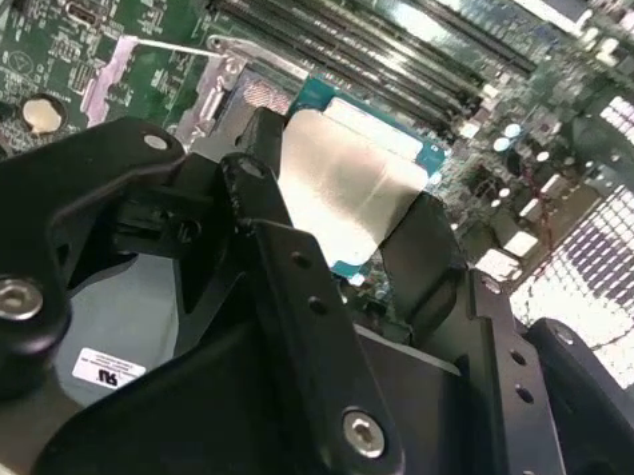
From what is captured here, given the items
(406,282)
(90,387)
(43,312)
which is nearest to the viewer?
(43,312)

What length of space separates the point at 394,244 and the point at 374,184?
0.02 meters

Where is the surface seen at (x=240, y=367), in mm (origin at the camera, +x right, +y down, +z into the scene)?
(-10, 18, 74)

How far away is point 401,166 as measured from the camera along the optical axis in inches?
5.64

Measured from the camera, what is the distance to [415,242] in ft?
0.47

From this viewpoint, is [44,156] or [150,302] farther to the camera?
[150,302]

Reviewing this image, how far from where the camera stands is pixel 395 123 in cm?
14.0

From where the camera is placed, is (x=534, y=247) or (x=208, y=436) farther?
(x=534, y=247)

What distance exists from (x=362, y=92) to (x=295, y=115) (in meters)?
0.15

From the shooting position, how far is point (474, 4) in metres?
0.25

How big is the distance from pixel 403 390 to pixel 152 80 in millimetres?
238

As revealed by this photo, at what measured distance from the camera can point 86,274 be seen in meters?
0.10

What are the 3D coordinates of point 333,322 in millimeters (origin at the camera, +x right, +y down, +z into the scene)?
(2, 12, 77)

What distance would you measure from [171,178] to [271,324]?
4.3 cm

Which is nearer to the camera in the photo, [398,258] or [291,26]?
[398,258]

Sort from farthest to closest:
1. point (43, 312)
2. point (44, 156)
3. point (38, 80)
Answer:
point (38, 80)
point (44, 156)
point (43, 312)

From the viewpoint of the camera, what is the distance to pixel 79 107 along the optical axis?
0.28 m

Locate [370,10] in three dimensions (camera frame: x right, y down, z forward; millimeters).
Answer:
(26, -112, 253)

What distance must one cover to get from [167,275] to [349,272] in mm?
167

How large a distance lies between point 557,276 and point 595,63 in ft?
0.38

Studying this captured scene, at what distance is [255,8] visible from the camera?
0.25 metres

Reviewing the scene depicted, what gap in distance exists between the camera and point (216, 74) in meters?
0.26

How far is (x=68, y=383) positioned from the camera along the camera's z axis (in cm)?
22.2
